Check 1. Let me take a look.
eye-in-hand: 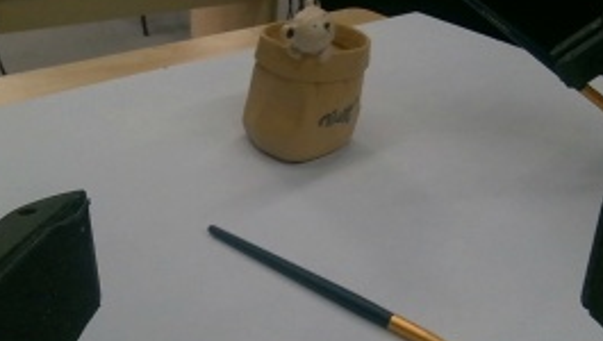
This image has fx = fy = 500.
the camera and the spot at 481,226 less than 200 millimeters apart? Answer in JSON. {"result": false}
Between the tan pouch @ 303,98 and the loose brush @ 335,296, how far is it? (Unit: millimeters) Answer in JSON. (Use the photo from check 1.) {"result_mm": 134}
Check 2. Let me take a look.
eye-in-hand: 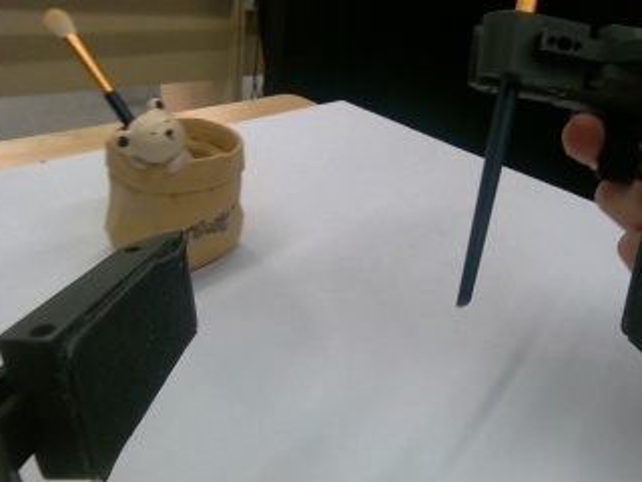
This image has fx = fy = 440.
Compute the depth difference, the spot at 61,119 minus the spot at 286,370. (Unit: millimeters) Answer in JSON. {"result_mm": 1854}
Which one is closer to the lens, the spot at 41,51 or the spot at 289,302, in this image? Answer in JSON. {"result": "spot at 289,302"}
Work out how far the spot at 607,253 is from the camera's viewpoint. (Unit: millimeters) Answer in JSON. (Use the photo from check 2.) {"result_mm": 372}
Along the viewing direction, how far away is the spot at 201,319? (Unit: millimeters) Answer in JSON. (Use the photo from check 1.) {"result_mm": 223}
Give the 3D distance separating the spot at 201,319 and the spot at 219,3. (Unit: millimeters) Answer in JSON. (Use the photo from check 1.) {"result_mm": 1793}
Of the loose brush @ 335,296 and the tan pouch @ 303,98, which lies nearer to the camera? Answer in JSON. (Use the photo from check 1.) {"result": "loose brush"}
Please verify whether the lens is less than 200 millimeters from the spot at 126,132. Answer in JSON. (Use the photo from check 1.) {"result": false}
